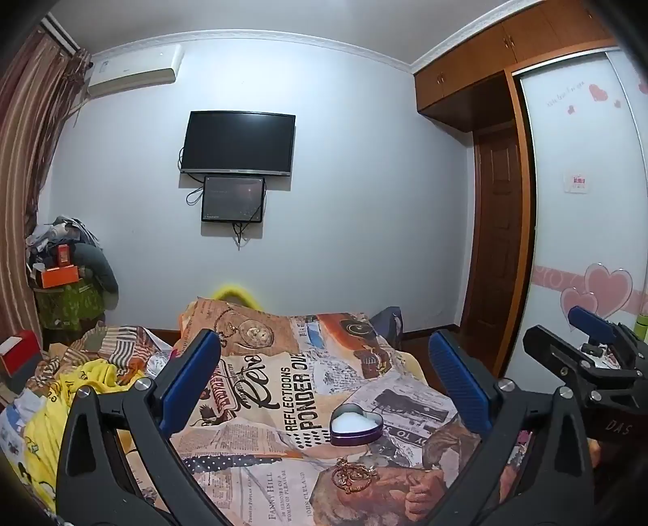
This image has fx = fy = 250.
Q: depth from camera for the point at x=208, y=370
Round it.
A: 0.1 metres.
Q: Could you check if the point at x=425, y=299 is closer to the camera than 4 metres?
[A] Yes
[B] No
A: A
Q: For this image, determine the depth of the point at x=159, y=202.
[A] 0.5 metres
[B] 2.2 metres
[C] 0.8 metres
[D] 1.4 metres
A: D
